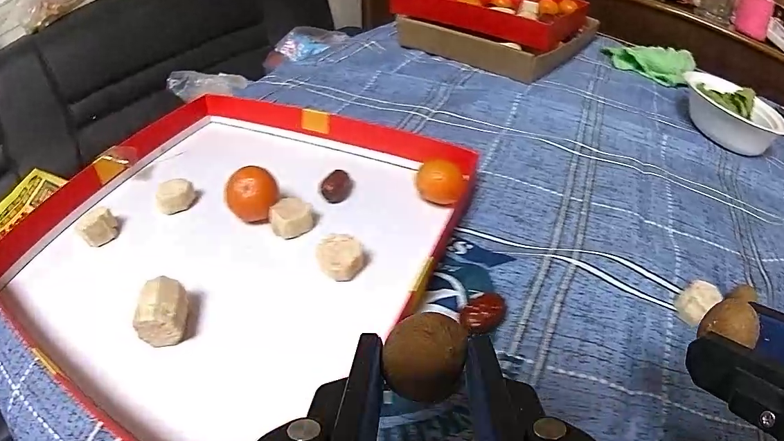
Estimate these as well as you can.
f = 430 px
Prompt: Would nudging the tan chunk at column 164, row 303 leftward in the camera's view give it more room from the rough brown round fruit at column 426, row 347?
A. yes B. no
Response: A. yes

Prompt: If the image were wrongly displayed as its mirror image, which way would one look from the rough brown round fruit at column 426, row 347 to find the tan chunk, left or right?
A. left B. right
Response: B. right

